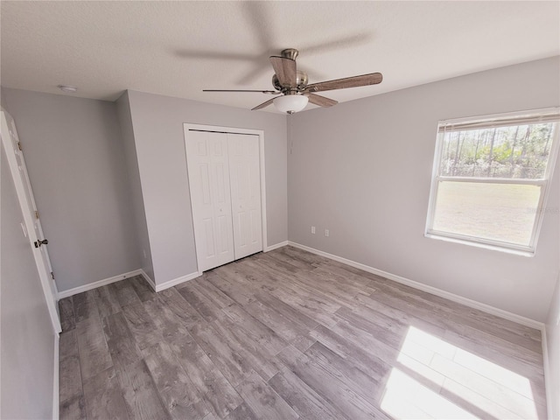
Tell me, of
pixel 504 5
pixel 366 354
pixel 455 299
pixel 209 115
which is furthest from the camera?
pixel 209 115

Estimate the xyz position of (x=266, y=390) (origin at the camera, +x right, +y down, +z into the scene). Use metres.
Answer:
(-0.10, 1.30, 1.62)

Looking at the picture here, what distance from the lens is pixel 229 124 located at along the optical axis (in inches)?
129

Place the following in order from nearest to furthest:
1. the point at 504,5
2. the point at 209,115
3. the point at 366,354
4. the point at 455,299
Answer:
the point at 504,5, the point at 366,354, the point at 455,299, the point at 209,115

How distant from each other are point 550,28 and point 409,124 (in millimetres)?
1206

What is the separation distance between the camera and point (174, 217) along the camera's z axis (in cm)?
293

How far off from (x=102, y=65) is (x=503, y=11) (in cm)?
279

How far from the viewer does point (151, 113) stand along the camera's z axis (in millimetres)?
2580

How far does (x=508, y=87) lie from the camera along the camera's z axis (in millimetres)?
2021

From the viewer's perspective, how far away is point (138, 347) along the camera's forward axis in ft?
6.59

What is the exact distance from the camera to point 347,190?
132 inches

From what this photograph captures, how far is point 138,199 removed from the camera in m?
2.80

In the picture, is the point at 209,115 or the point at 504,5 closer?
the point at 504,5

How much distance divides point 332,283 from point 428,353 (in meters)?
1.25

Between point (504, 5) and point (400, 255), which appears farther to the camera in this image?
point (400, 255)

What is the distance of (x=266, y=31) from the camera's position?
1.43m

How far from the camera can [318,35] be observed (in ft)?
4.88

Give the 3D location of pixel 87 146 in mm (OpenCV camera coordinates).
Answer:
(-2377, -781, 2768)

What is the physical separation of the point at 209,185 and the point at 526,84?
348 centimetres

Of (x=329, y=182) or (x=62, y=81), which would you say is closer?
(x=62, y=81)

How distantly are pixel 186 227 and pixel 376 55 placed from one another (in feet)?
9.28

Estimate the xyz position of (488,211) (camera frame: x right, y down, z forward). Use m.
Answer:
(2.15, 0.01, 2.31)

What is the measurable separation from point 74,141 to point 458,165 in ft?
14.4
